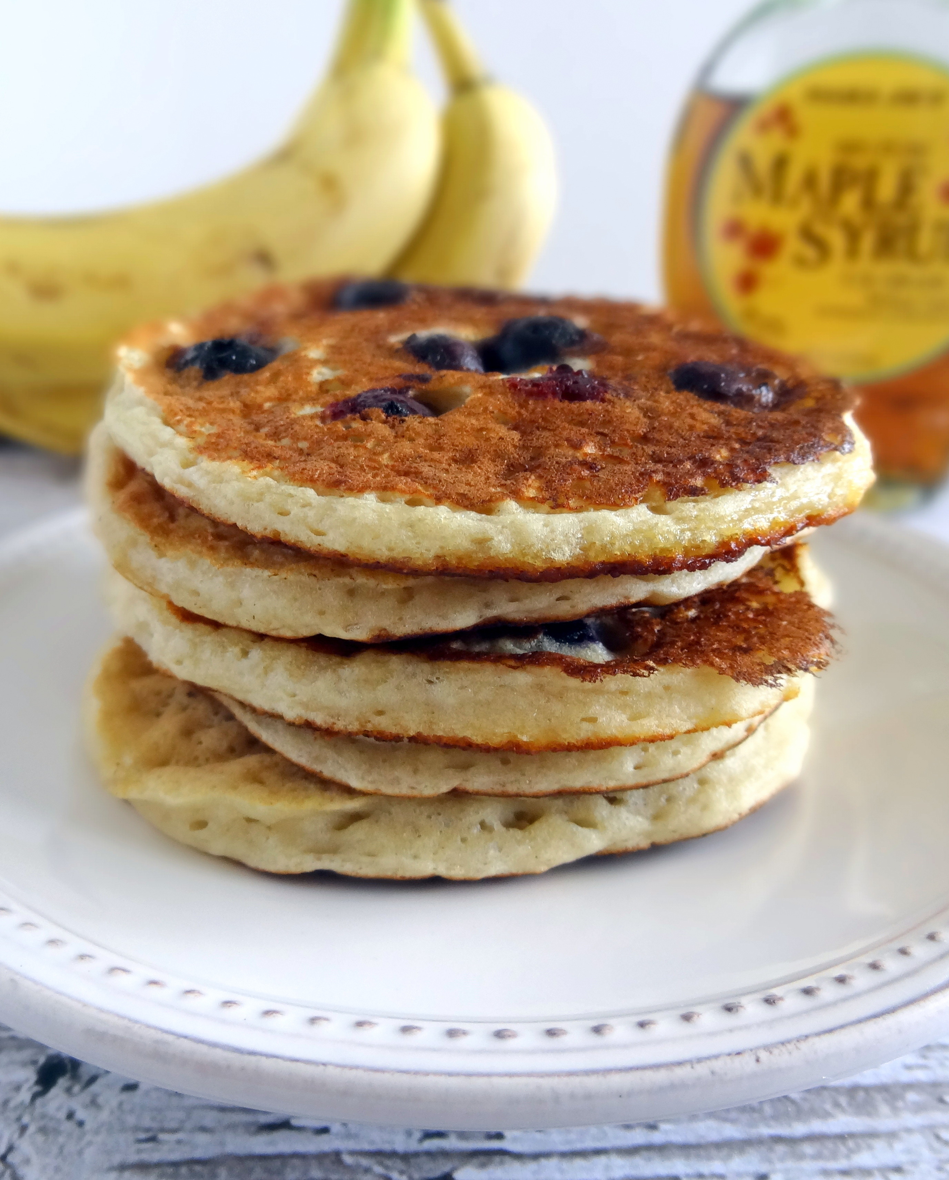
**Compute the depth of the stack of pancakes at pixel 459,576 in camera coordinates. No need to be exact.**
9 inches

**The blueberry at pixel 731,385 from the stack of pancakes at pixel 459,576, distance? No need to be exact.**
2 inches

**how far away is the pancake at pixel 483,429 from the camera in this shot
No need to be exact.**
9 inches

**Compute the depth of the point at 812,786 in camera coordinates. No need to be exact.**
10 inches

